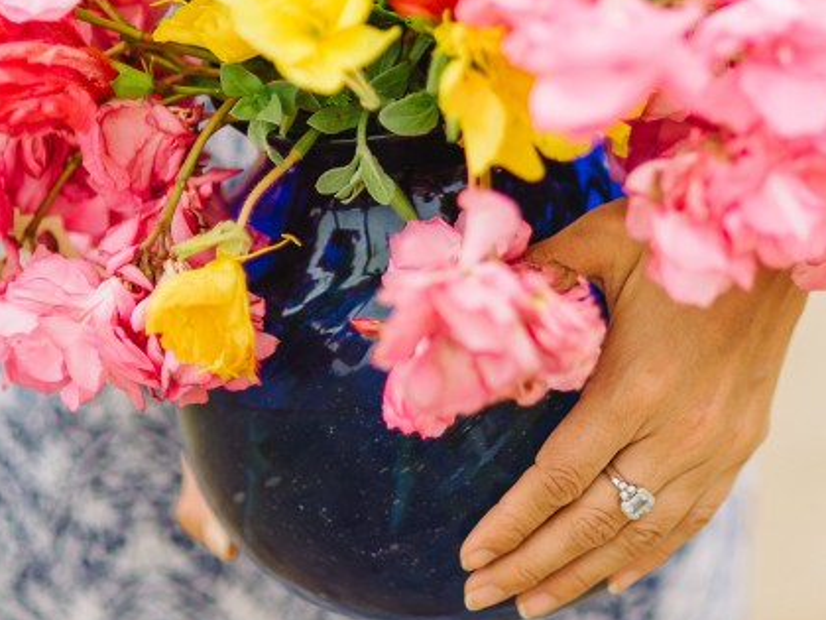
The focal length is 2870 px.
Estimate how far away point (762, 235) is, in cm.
97.6
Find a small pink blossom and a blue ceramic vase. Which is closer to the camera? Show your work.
Small pink blossom: at (476, 319), depth ~ 99.7 cm
Blue ceramic vase: at (331, 404), depth ~ 118.7 cm
Comparison: 99.7 < 118.7
Answer: small pink blossom
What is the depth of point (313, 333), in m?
1.19
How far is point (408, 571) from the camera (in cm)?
121.6
